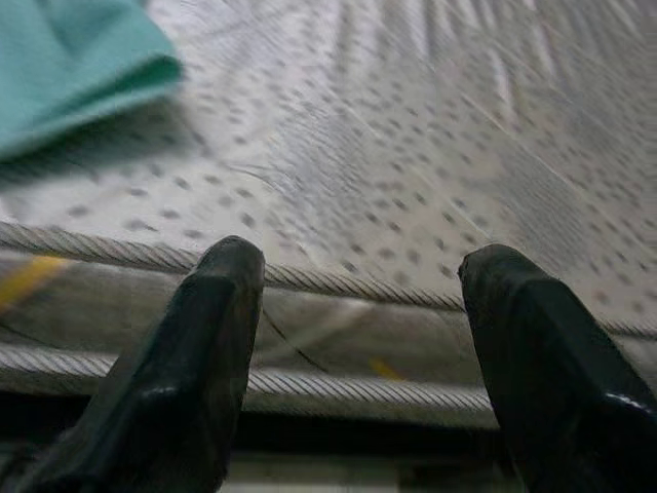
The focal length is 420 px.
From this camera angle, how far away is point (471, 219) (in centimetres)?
27.5

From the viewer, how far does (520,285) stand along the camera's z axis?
7.5cm

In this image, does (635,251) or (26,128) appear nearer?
(26,128)

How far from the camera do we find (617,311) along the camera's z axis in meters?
0.268

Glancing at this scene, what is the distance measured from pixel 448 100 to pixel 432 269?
16.4cm

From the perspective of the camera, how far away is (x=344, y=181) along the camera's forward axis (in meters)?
0.264

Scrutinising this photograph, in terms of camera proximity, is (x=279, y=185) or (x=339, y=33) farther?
(x=339, y=33)

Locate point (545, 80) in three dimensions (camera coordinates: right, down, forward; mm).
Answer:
(207, -154, 395)

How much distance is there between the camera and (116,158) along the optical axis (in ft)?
0.751

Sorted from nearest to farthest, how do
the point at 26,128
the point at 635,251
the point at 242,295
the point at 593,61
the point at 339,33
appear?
1. the point at 242,295
2. the point at 26,128
3. the point at 635,251
4. the point at 339,33
5. the point at 593,61

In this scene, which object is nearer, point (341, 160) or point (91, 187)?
point (91, 187)

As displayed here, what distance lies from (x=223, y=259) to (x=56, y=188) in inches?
6.90

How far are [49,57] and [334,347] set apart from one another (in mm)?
227

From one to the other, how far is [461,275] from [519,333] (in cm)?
3.6

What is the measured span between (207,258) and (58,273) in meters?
0.151

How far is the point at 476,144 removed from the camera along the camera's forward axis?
1.041 ft

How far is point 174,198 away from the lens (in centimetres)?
22.6

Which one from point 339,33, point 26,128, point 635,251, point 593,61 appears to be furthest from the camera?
point 593,61

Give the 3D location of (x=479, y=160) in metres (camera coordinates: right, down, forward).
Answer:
(0.112, -0.060, 0.308)

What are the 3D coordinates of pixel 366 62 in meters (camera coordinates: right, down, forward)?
(0.030, -0.146, 0.336)

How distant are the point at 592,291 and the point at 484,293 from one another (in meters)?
0.231

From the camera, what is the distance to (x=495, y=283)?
0.083 metres

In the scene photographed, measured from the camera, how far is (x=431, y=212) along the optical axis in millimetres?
269
